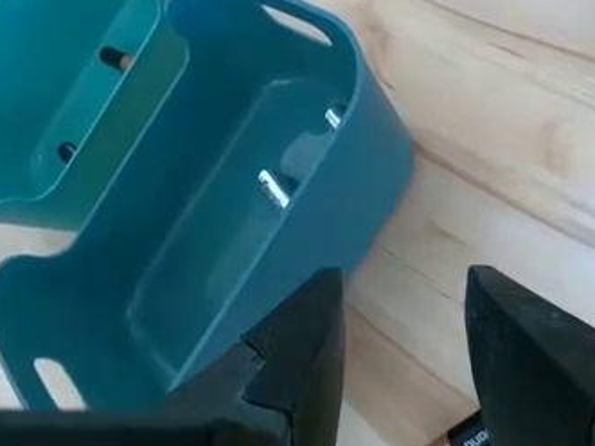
How far into the scene is the battery located at (468, 443), counting from the camera?
(1) 21.3 centimeters
(2) 10.5 centimeters
Answer:
(1)
Which way and how far, horizontally and vertically, to line the fingers up with the battery located at (468, 443)?
(1) left: 3.5 centimeters / up: 10.3 centimeters
(2) right: 3.5 centimeters / down: 10.3 centimeters
(3) right: 3.5 centimeters / up: 10.3 centimeters
(4) left: 3.5 centimeters / down: 10.3 centimeters
Answer:
(2)
